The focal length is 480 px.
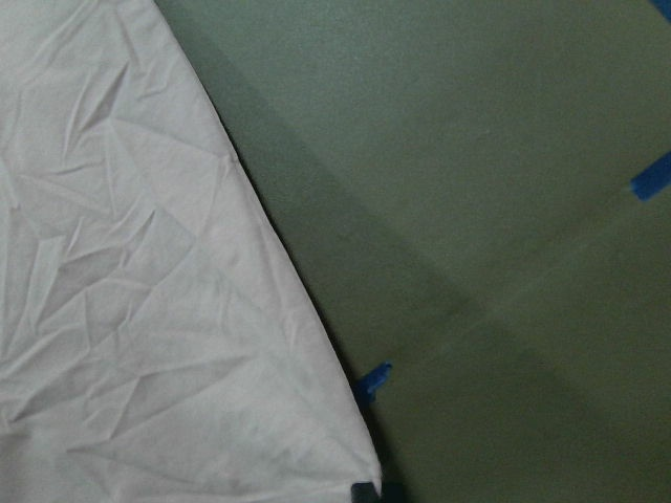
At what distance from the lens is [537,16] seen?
0.205 metres

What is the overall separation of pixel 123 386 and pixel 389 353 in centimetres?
12.4

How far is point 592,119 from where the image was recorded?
198mm

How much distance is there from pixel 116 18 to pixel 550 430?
27.4 centimetres

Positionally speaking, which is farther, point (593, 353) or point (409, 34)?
point (409, 34)

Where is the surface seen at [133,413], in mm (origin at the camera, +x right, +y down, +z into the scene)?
(-93, 75, 222)

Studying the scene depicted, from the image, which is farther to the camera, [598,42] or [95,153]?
[95,153]

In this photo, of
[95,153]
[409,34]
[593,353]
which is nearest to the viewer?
[593,353]

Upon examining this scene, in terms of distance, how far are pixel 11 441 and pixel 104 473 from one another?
2.03 inches

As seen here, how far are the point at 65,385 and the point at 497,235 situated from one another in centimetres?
20.9

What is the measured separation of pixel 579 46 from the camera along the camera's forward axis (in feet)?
0.661

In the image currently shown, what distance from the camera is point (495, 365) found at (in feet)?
0.647

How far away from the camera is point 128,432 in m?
0.222

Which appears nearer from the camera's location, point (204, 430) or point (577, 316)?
point (577, 316)

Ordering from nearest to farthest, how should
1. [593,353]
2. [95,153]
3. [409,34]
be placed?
[593,353], [409,34], [95,153]

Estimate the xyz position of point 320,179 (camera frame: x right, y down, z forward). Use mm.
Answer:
(-7, -31, 216)

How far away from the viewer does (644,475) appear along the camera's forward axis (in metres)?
0.184

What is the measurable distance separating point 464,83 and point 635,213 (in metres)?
0.087

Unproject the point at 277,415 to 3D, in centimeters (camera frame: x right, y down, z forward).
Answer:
(-2.5, 7.1, 20.7)

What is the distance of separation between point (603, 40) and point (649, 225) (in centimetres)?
7.9

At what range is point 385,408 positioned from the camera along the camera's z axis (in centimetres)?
20.3

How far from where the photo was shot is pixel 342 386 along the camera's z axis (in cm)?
19.5

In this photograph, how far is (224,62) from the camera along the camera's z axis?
0.751 ft
